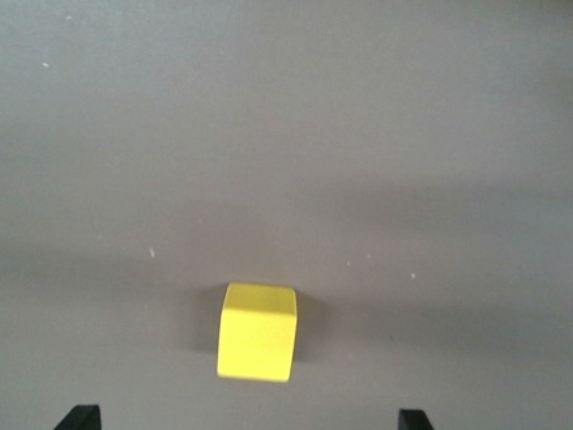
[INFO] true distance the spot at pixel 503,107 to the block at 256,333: 8.8 in
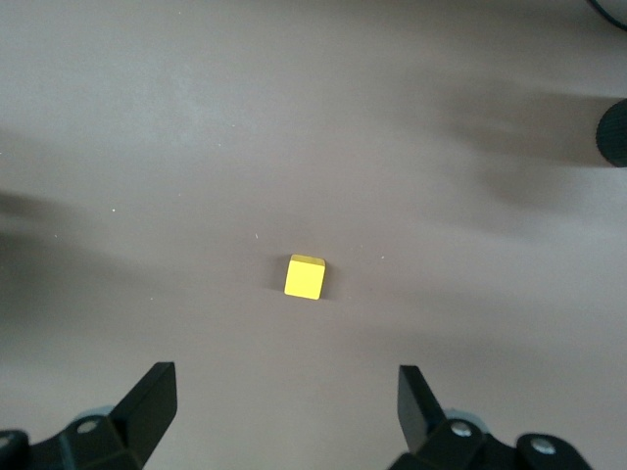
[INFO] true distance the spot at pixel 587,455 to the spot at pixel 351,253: 20.0 in
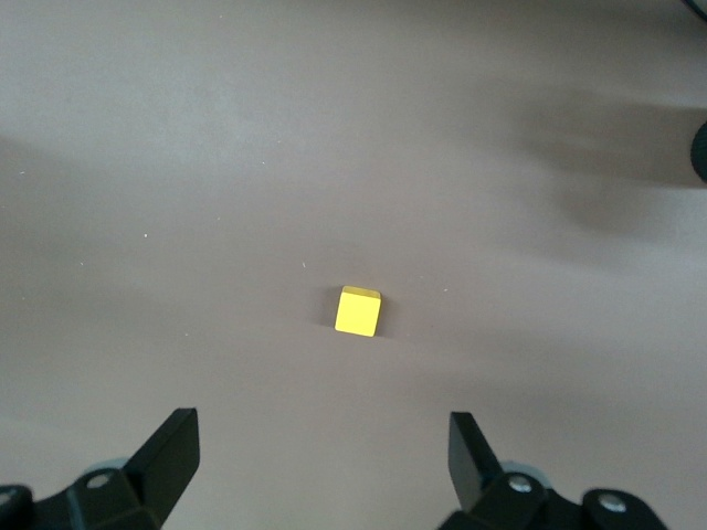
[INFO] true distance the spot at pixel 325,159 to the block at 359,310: 7.9 in
